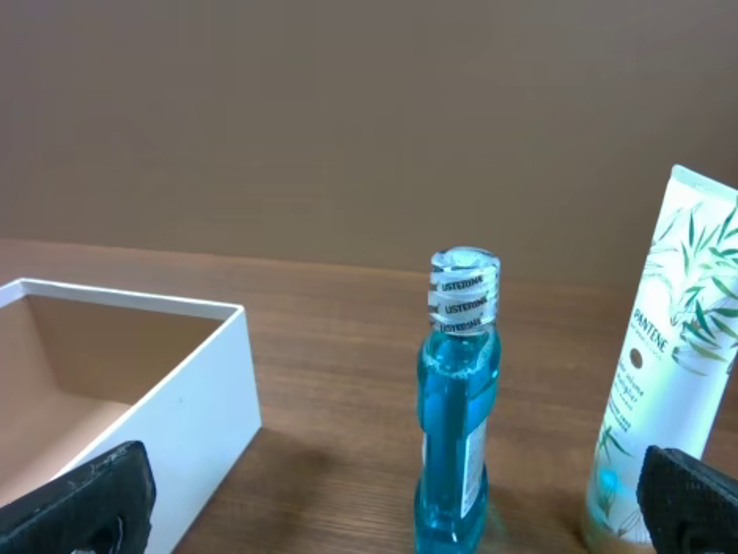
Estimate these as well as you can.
**Question:** How far would my fingertips travel in a straight line to get to the blue mouthwash bottle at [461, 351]?
**Answer:** 5.3 inches

**Question:** How far would my fingertips travel in a straight line to get to the white tube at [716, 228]?
**Answer:** 6.6 inches

